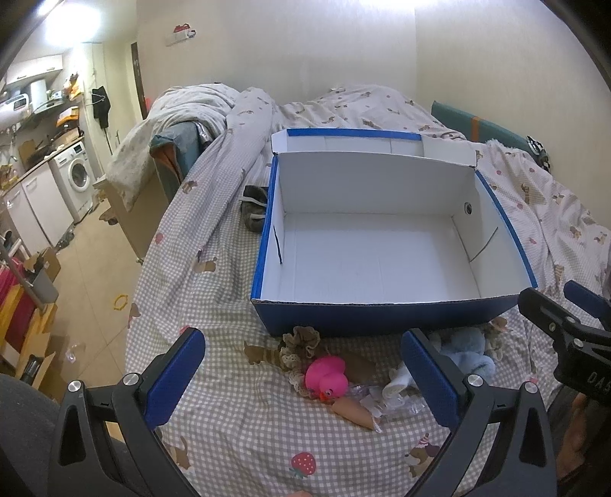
Depth to the surface at (356,409), please. I need it in mm. Roughly is fine. Leave out the unit. 194
How far does the surface at (315,73) sit from the surface at (451,375)? I need it in mm. Roughly is fine. Leave out the unit. 1836
what is distance of the surface at (157,97) to the camera
I need it in mm. Roughly is fine. Leave out the unit. 1146
